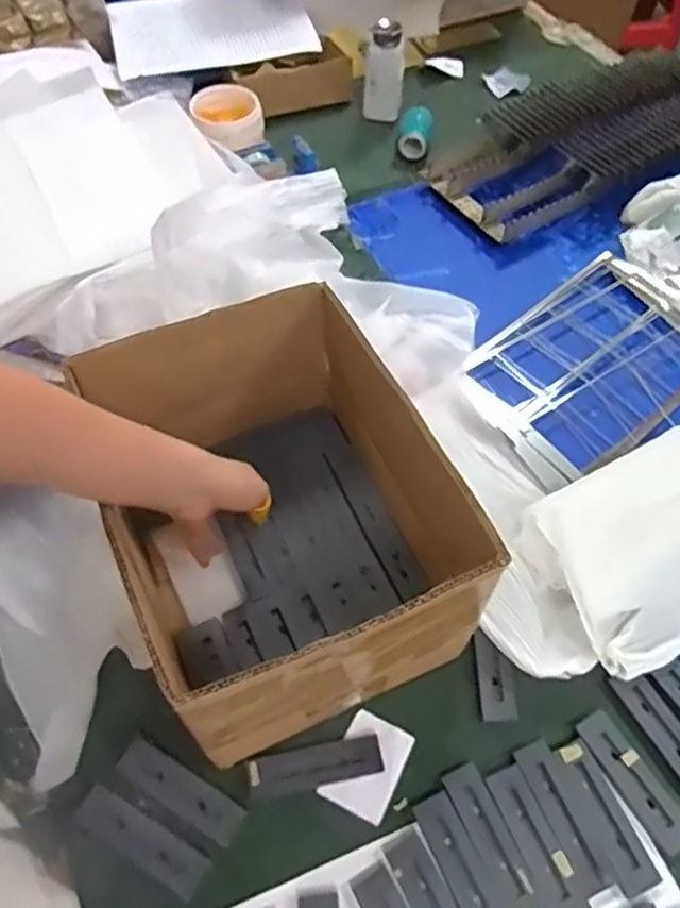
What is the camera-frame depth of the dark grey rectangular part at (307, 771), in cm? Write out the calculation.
Opposite edges: (249, 781), (380, 753)
Real span across the line of sight ≈ 10.9 cm
Span in the image = √((380 − 249)² + (781 − 753)²) = 134 px
Focal length ≈ 680 px
Distance from the camera = focal length × real span / span in the image = 680 × 10.9 / 134 = 55.3 cm
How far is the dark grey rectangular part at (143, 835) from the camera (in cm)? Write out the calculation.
Opposite edges: (84, 800), (199, 882)
Real span across the line of sight ≈ 10.8 cm
Span in the image = √((199 − 84)² + (882 − 800)²) = 141 px
Distance from the camera = focal length × real span / span in the image = 680 × 10.8 / 141 = 52.1 cm
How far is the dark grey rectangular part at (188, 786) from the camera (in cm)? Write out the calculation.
Opposite edges: (125, 753), (237, 830)
Real span across the line of sight ≈ 10.9 cm
Span in the image = √((237 − 125)² + (830 − 753)²) = 136 px
Distance from the camera = focal length × real span / span in the image = 680 × 10.9 / 136 = 54.5 cm
